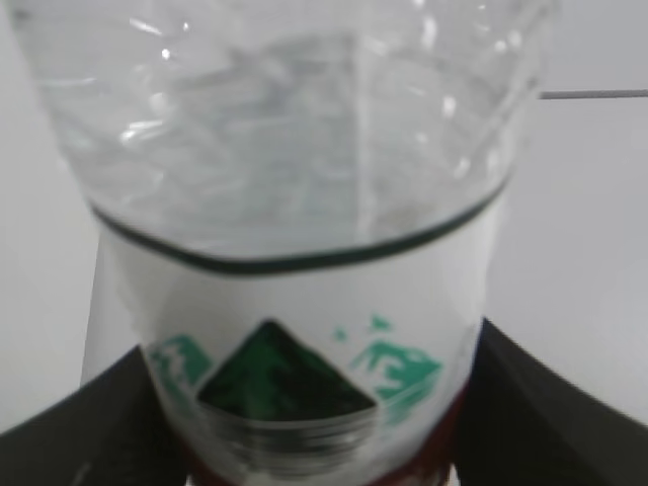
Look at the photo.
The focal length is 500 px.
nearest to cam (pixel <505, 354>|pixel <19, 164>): pixel <505, 354>
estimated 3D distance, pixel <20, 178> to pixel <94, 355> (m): 0.130
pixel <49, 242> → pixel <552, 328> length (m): 0.292
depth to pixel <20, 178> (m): 0.278
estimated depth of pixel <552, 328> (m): 0.263
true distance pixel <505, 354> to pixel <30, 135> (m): 0.295
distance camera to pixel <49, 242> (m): 0.302
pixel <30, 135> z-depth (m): 0.290
